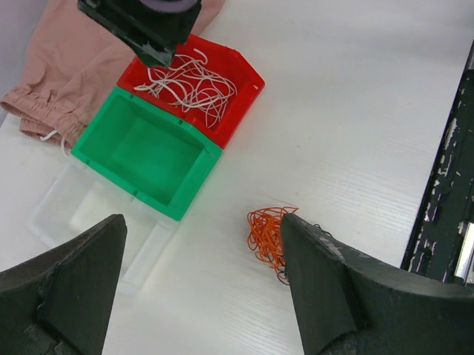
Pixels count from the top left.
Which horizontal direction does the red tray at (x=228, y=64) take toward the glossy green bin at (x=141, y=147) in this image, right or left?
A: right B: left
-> B
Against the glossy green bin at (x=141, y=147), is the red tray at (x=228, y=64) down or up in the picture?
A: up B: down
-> A
